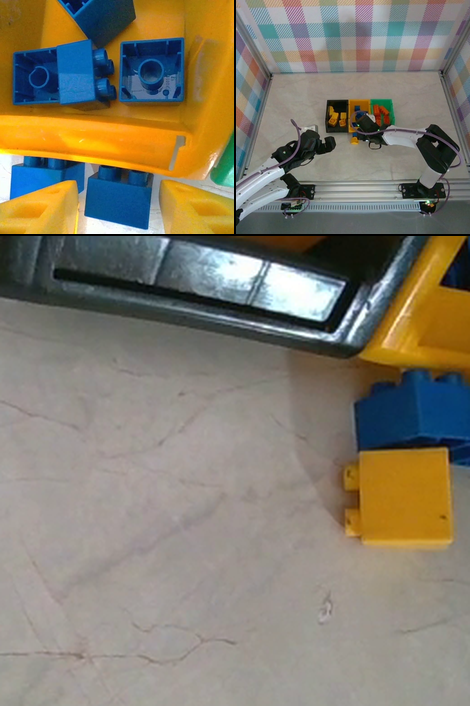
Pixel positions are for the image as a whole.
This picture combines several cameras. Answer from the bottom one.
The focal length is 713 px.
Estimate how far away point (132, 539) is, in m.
0.22
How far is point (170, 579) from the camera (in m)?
0.22
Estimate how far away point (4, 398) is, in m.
0.21
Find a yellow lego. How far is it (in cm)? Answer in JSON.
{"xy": [401, 495], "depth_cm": 23.6}
